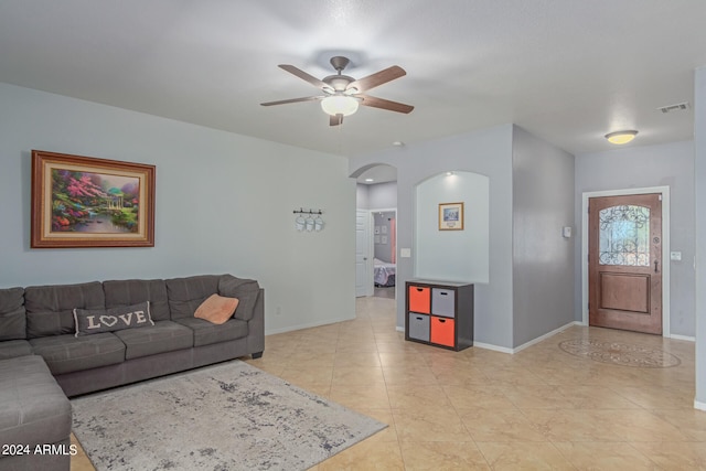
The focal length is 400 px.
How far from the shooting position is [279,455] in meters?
2.49

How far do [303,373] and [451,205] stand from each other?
286 centimetres

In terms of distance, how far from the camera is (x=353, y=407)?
3.20m

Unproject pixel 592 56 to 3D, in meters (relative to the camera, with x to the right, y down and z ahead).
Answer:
(1.76, -1.31, 2.96)

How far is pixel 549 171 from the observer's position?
5.60 meters

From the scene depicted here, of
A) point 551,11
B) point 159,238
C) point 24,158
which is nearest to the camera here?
point 551,11

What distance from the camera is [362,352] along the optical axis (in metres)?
4.75

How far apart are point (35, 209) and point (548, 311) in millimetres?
6004

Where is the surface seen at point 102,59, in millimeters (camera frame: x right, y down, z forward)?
(-1910, -1343, 3082)

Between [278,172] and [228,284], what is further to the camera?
[278,172]

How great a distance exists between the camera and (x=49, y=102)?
12.6 feet

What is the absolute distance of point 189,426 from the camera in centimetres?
286

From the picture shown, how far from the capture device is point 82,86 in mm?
3662

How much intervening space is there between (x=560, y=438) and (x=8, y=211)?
4.86 meters

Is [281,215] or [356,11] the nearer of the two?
[356,11]

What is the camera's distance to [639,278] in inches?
229

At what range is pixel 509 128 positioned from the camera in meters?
4.70

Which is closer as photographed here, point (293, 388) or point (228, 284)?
point (293, 388)

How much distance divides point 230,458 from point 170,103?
3.31 metres

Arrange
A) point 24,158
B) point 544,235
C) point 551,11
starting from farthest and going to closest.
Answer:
1. point 544,235
2. point 24,158
3. point 551,11

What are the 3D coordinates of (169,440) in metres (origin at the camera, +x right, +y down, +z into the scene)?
(-1.21, 1.35, 2.66)

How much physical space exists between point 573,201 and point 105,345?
641 cm

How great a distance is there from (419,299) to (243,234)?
95.8 inches
